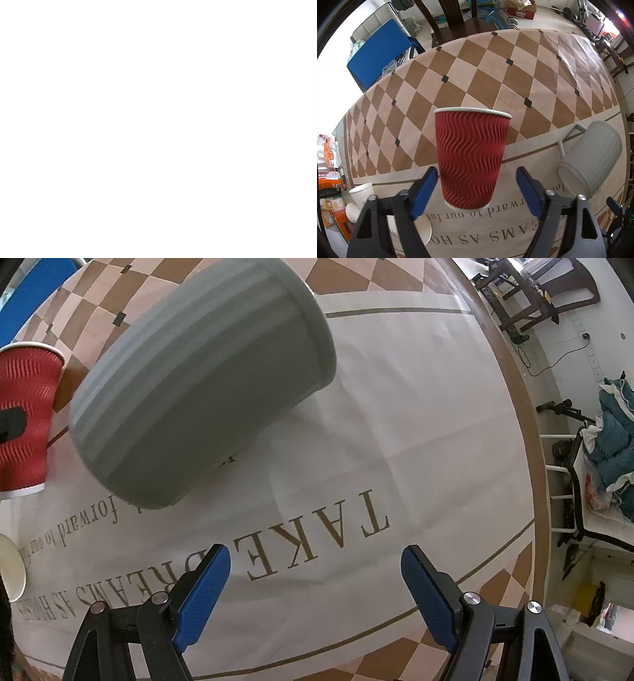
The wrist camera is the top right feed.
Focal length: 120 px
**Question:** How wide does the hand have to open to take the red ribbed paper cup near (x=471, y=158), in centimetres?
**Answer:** About 6.4 centimetres

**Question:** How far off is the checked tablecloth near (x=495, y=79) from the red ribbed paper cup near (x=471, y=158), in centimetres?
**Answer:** About 14.5 centimetres

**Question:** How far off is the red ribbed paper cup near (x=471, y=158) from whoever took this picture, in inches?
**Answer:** About 4.0 inches

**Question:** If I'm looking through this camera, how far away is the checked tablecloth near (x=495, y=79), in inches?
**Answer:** About 7.4 inches

